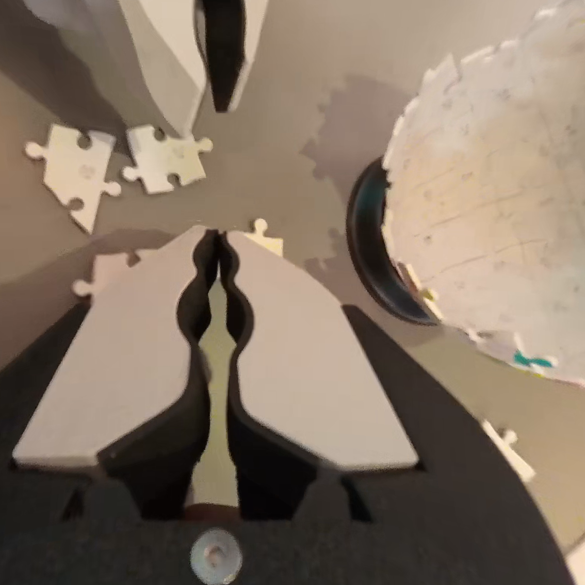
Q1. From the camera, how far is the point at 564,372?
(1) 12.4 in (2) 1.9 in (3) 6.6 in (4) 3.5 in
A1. 3

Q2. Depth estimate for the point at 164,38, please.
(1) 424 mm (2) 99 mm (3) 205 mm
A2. 2

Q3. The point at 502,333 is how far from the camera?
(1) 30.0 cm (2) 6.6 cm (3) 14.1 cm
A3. 3

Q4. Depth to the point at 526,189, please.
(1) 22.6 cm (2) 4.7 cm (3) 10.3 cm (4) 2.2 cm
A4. 1

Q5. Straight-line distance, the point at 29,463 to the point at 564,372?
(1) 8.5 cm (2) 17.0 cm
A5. 2

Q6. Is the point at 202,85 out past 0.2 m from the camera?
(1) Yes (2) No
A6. 2

